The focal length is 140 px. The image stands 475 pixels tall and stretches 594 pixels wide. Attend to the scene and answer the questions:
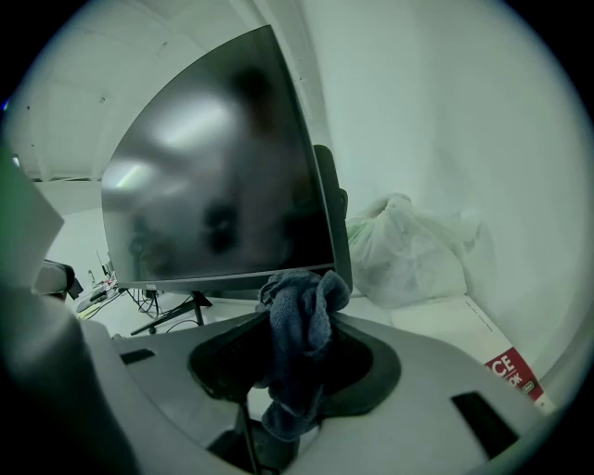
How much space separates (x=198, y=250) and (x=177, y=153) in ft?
0.396

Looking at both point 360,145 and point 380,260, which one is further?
point 360,145

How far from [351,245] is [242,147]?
248mm

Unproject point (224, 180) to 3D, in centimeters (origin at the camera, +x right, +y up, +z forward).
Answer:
(-6.8, 5.8, 11.6)

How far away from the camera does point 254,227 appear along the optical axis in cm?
11.9

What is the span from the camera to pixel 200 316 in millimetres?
231

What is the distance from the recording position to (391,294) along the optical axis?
18.1 cm

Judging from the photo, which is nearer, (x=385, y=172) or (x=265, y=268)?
(x=265, y=268)

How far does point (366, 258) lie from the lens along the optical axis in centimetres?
22.2

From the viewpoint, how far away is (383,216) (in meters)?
0.235

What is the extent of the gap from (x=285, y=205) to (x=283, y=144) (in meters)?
0.052

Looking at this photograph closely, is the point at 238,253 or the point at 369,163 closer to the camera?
the point at 238,253

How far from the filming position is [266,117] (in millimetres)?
98

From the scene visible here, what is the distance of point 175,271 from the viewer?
15.2 cm

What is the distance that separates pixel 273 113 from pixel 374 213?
270 millimetres

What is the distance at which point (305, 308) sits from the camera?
0.298 ft

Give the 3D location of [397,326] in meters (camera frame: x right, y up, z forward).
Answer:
(0.135, -0.112, 0.149)
